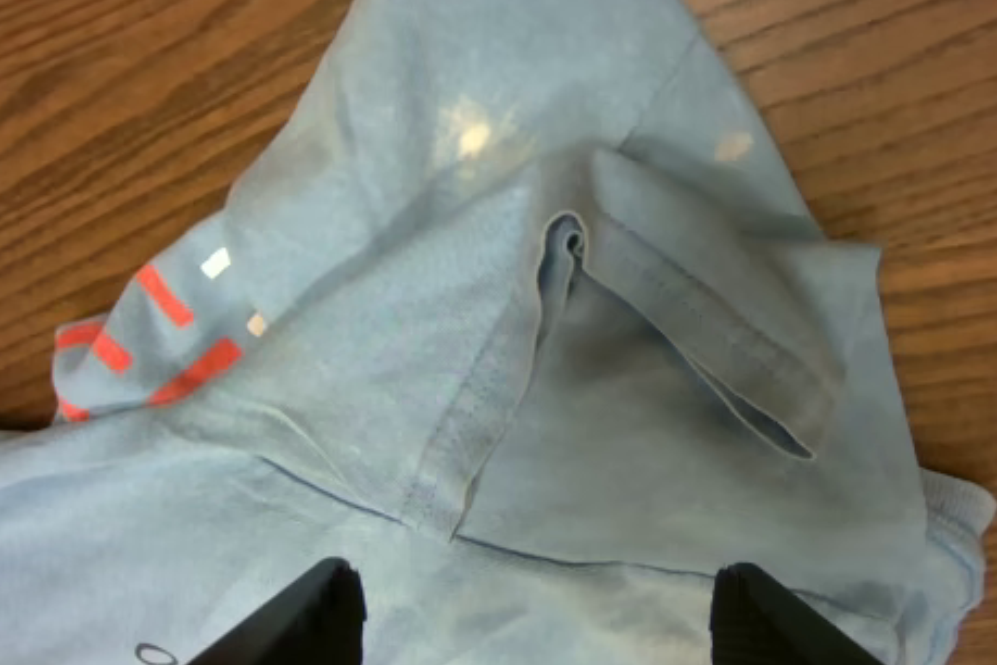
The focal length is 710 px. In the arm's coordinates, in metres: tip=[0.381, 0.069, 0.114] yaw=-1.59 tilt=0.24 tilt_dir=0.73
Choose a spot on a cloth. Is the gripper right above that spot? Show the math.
Cloth: pixel (494, 368)
Spot straight below the gripper: (598, 374)
Error right in the picture ≈ -0.028 m
Error up in the picture ≈ 0.002 m
Picture right, in the arm's axes = (cos(yaw), sin(yaw)) = (cos(-1.59), sin(-1.59)) = (-0.019, -1.000)
Picture up, in the arm's axes = (-sin(yaw), cos(yaw)) = (1.000, -0.019)
Move = error right × picture right + error up × picture up = -0.028 × (-0.019, -1.000) + 0.002 × (1.000, -0.019) = (0.003, 0.028) m
Goal = tip + move = (0.381, 0.069) + (0.003, 0.028) = (0.384, 0.097) m
Length of the move = √(0.003² + 0.028²) = 0.028 m
Lined up (within 0.02 m)? 0.028 ≥ 0.02, so no
